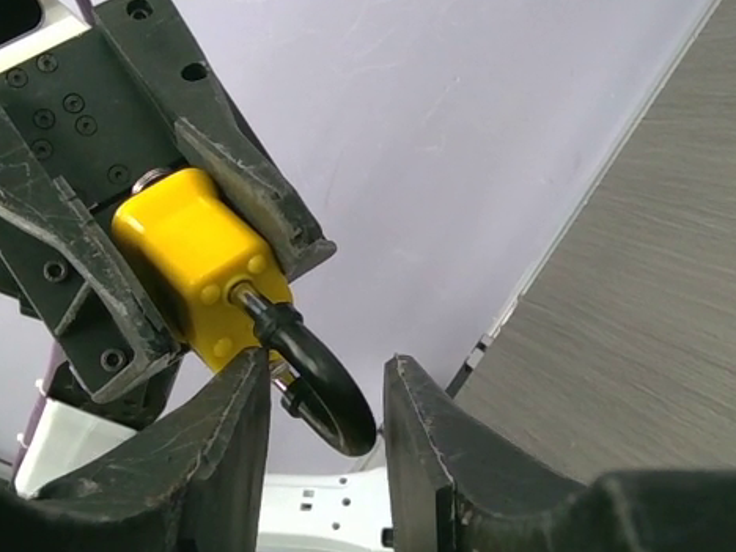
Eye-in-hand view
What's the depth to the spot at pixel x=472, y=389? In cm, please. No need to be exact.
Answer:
73 cm.
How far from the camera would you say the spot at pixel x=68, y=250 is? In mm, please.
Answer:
147 mm.
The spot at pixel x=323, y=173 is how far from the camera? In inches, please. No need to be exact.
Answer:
28 in.
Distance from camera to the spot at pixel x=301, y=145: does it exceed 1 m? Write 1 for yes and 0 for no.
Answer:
0
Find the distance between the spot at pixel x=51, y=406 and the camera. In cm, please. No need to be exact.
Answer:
36 cm.
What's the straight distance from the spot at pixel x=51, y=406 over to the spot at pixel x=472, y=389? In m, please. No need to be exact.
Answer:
0.46 m.
